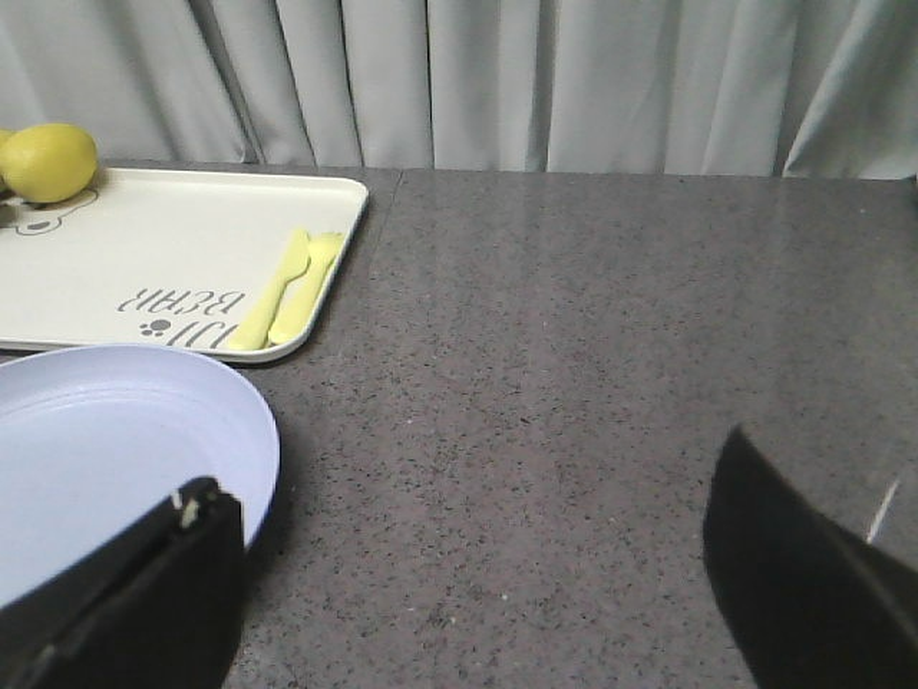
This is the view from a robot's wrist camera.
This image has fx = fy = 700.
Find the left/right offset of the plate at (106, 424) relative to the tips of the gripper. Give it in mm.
From here, 203 millimetres left.
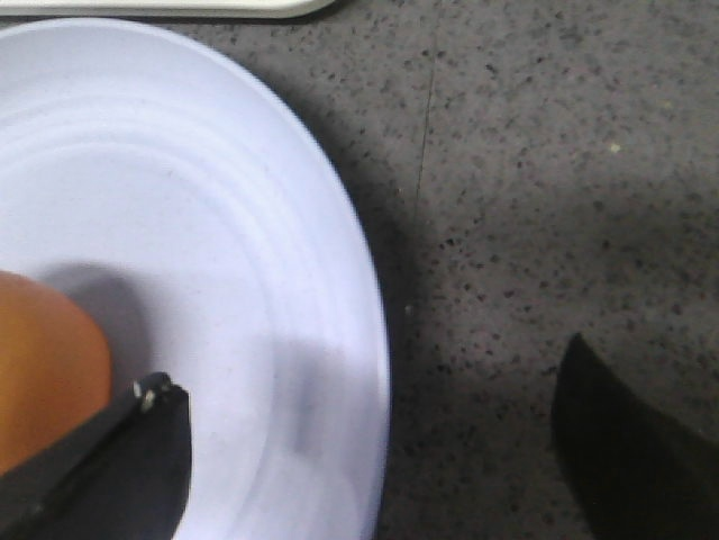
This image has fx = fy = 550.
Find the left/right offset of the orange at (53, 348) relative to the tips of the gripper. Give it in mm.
From here, 79 millimetres left.
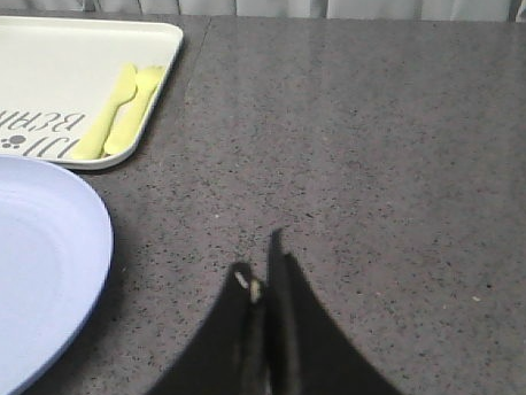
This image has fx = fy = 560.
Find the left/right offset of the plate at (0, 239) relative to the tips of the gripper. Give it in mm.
From here, 180 millimetres left.
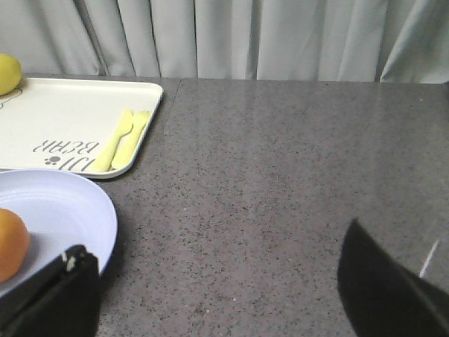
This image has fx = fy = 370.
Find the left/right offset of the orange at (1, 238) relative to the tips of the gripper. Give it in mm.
From here, 178 millimetres left.
